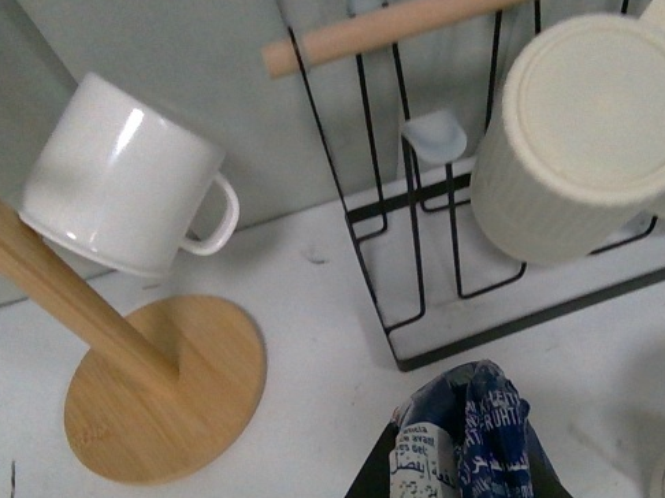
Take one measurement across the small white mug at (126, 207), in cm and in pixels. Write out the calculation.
Physical span ≈ 6.7 cm
Edge pixels: (94, 262), (177, 123)
Apparent span = sqrt((177 - 94)^2 + (262 - 123)^2) = 162 px
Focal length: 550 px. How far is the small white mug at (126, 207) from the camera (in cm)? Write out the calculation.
Depth = focal length * physical span / apparent span = 550 * 6.7 / 162 = 22.7 cm
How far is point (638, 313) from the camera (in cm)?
32.6
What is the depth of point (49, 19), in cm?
23.2
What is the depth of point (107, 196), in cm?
22.2
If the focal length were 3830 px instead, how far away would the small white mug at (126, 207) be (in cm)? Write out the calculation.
Depth = focal length * physical span / apparent span = 3830 * 6.7 / 162 = 158.4 cm
